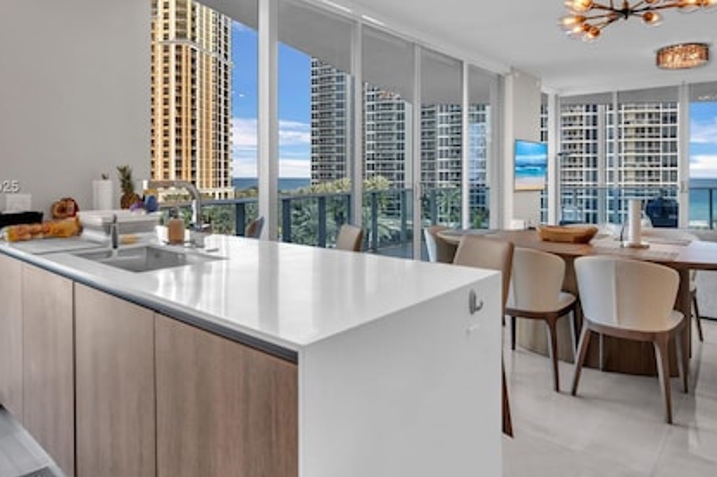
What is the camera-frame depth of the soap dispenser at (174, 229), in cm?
225.0
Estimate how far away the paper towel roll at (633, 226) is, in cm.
331.2
